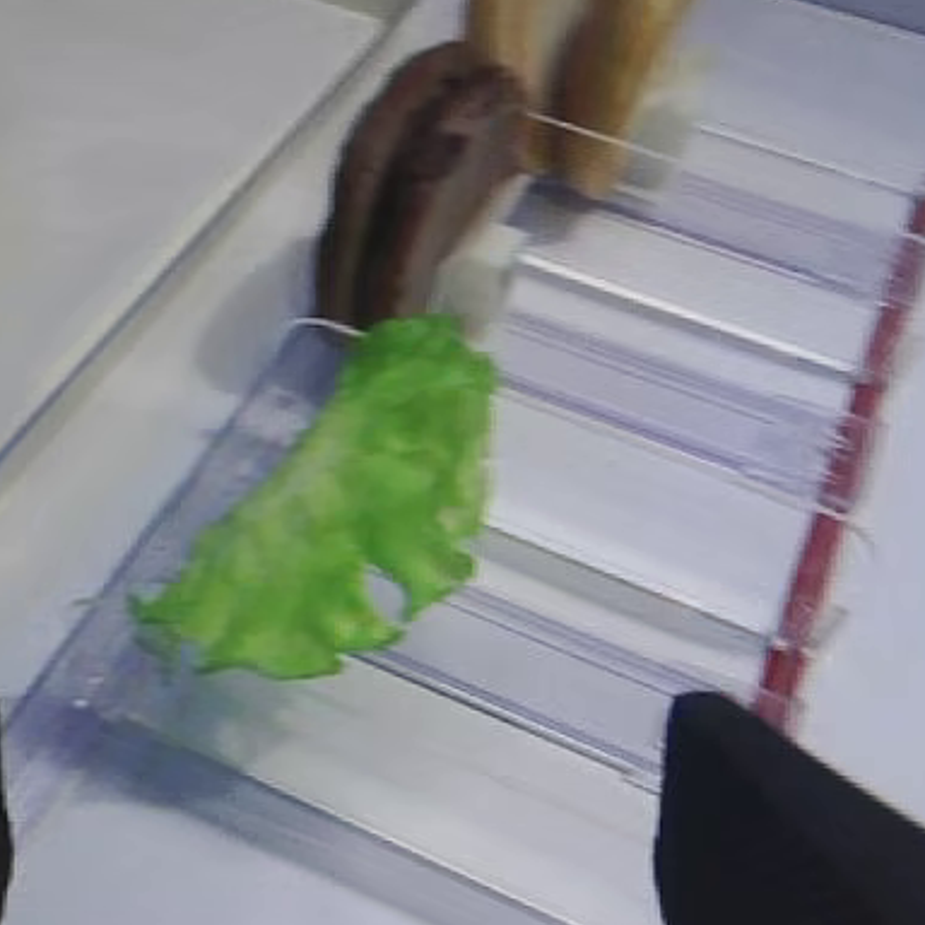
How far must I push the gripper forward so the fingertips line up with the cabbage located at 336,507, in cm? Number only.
14.9
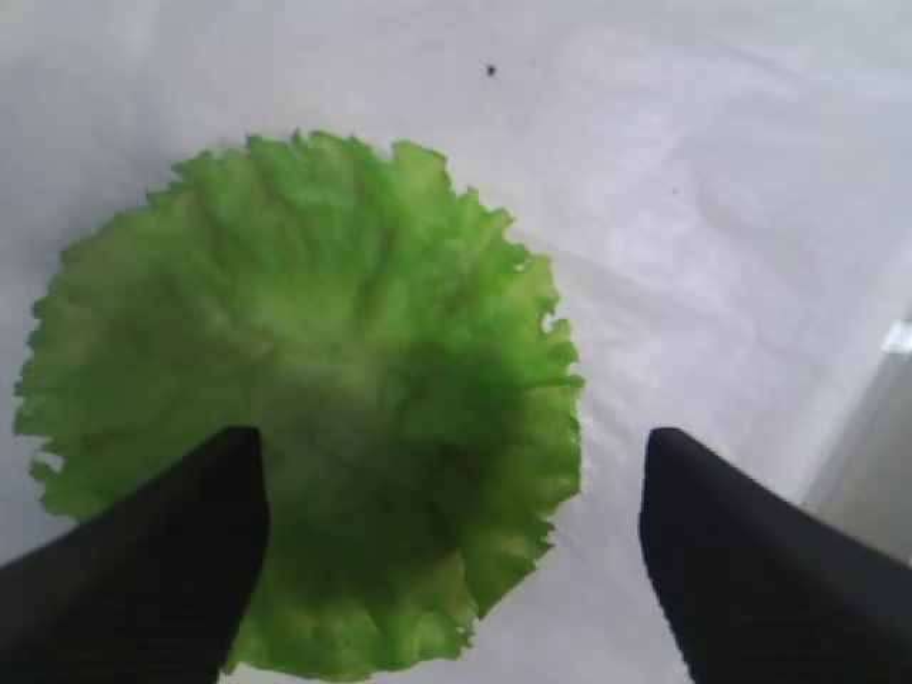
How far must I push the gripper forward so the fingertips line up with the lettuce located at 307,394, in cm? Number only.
2.7
